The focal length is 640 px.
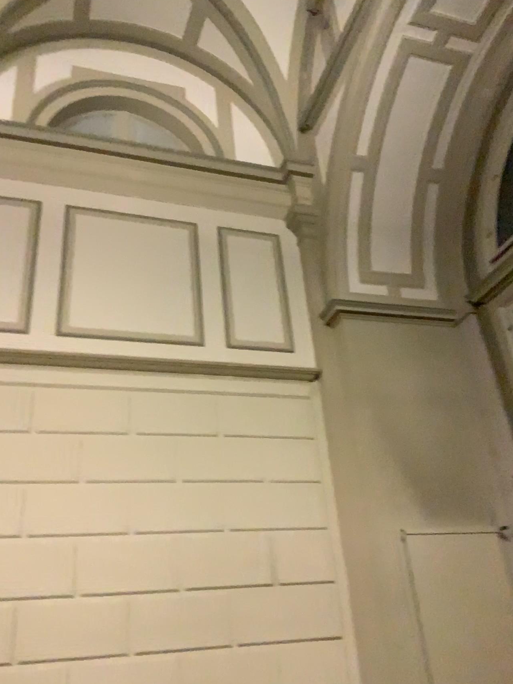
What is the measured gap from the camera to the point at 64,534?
411cm

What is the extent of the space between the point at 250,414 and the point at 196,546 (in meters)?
1.08

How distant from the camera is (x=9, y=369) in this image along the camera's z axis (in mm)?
4508

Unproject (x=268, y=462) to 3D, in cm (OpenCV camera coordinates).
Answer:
(9, 89, 478)

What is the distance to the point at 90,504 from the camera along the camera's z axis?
4249 mm

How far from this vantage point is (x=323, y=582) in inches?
176

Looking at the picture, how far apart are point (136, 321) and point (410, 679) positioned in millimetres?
3112

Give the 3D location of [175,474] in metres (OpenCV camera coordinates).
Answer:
(-0.57, 0.93, 4.53)

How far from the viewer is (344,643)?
4.29 m

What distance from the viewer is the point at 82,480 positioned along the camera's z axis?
4.31m

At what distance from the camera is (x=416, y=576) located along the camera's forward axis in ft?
14.1

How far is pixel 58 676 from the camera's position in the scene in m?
3.73

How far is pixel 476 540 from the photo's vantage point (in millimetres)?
4485

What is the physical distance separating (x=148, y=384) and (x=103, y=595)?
1487 millimetres

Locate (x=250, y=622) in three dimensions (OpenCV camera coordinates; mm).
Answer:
(-36, 1808, 4179)

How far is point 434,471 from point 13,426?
301 centimetres
